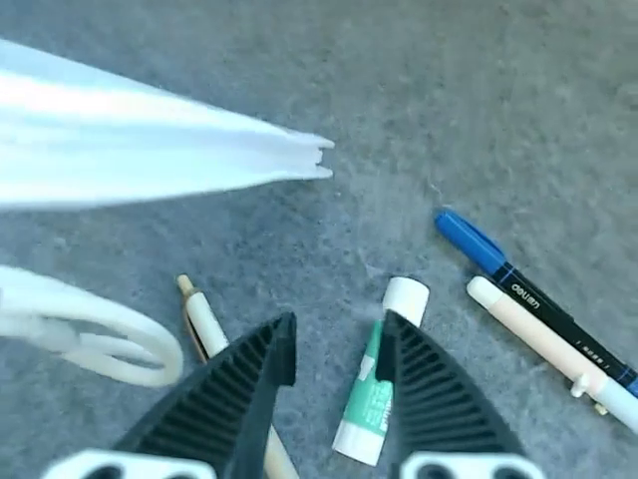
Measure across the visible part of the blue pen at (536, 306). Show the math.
Actual size ≈ 1.2 cm
Edge pixels: (530, 313), (546, 295)
Apparent size = √((546 − 530)² + (313 − 295)²) = 24 px
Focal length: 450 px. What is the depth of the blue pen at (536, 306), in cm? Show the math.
Depth = focal length × actual size ÷ apparent size = 450 × 1.2 ÷ 24 = 22.5 cm
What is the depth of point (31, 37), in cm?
30.2
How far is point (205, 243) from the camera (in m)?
0.24
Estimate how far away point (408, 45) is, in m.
0.30
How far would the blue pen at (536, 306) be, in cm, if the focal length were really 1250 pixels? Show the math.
Depth = focal length × actual size ÷ apparent size = 1250 × 1.2 ÷ 24 = 62.5 cm
